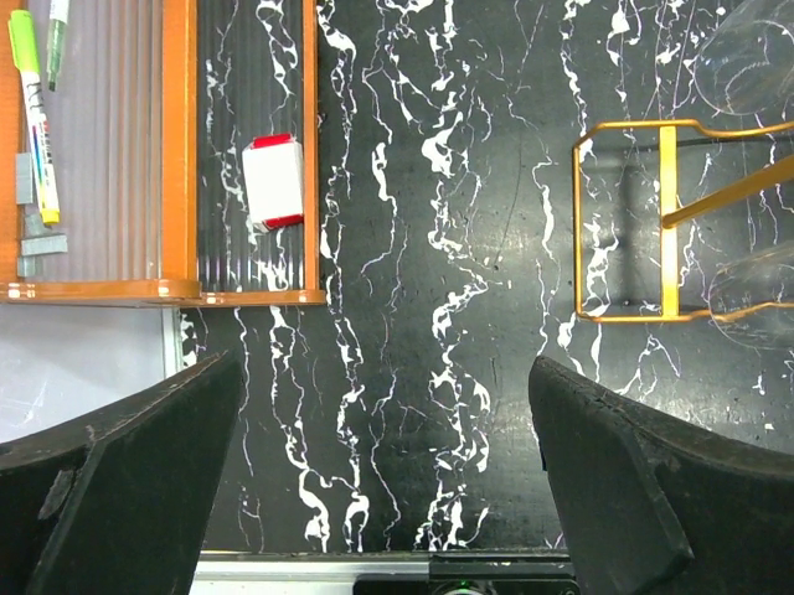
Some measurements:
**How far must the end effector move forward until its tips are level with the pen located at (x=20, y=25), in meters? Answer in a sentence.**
Only counting the approach direction, the pen located at (x=20, y=25) is forward of the fingertip plane by 0.25 meters.

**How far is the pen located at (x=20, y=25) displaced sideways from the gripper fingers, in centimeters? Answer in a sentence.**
The side offset from the fingertips to the pen located at (x=20, y=25) works out to 24 centimeters to the left.

